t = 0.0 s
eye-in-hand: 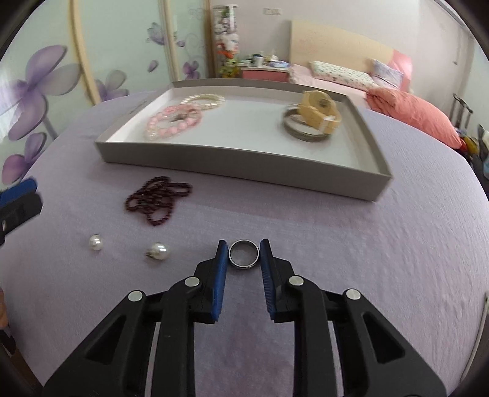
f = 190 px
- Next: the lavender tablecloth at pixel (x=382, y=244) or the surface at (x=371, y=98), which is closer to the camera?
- The lavender tablecloth at pixel (x=382, y=244)
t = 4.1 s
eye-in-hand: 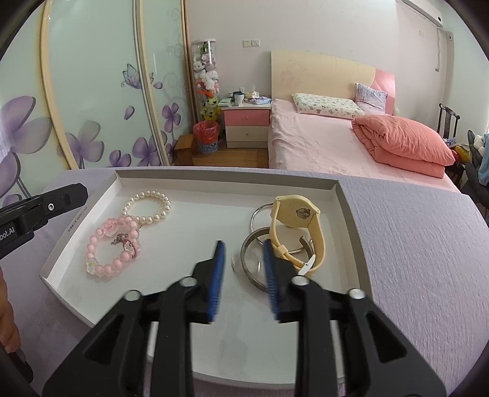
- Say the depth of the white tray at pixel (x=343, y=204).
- 7.4 inches
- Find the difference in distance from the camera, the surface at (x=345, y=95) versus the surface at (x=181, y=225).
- 54.8 inches
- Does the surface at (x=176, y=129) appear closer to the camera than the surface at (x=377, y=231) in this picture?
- Nope
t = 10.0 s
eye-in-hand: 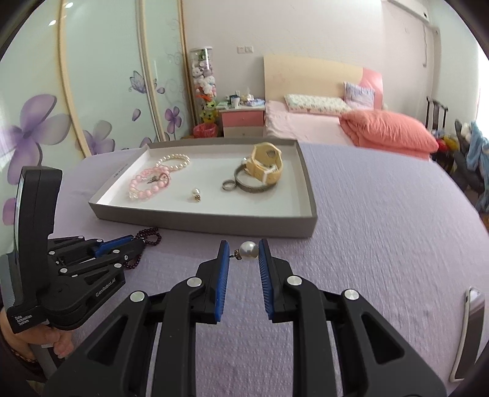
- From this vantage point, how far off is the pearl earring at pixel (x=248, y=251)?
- 4.7 inches
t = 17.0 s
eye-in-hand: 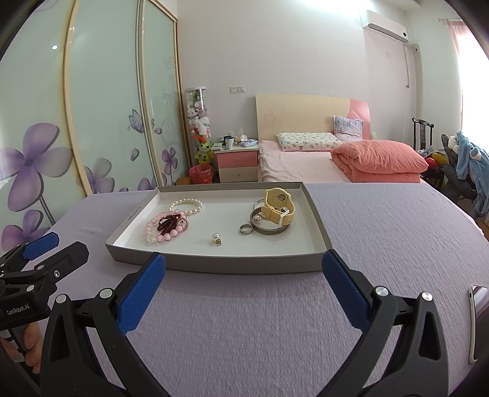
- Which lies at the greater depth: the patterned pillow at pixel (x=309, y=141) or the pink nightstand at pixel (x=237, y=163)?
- The pink nightstand
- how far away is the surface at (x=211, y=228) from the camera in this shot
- 12.3 inches
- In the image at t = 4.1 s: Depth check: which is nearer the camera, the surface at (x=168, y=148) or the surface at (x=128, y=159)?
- The surface at (x=128, y=159)
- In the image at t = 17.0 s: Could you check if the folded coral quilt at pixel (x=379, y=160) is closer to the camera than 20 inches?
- Nope
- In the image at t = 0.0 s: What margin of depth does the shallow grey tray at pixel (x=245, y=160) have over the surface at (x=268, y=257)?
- 2.1 inches
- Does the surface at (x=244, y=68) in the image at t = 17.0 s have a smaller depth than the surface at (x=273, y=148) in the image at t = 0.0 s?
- Nope
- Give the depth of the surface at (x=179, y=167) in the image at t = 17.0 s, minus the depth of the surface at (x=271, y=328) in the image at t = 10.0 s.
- 74.6 inches
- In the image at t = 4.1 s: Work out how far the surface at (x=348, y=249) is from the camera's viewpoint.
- 6.1 inches
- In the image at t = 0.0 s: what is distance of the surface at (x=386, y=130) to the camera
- 9.8 inches
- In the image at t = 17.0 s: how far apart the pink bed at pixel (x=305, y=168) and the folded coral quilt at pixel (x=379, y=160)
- 22.1 inches
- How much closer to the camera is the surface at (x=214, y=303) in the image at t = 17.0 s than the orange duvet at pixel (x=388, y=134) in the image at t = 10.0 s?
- 26.3 inches
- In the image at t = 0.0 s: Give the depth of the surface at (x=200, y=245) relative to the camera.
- 5.2 inches
